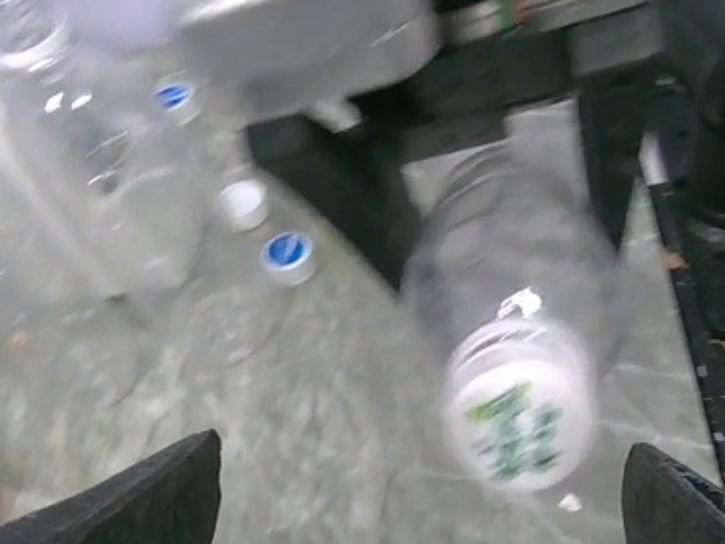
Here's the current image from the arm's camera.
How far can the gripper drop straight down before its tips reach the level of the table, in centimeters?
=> The tips are 21.6 cm up.
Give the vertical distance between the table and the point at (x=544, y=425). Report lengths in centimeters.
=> Its height is 21.8 cm.
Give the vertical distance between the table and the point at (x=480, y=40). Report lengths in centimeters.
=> Its height is 24.0 cm.
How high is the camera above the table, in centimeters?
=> It's 35.0 cm up.
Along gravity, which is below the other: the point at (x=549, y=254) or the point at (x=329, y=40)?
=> The point at (x=549, y=254) is lower.
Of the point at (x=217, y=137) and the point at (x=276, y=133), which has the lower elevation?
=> The point at (x=217, y=137) is lower.
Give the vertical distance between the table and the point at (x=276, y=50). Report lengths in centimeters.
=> Its height is 27.2 cm.
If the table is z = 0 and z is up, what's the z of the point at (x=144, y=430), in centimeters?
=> It's 0.0 cm up.
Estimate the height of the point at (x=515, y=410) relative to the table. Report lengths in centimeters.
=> Its height is 22.1 cm.
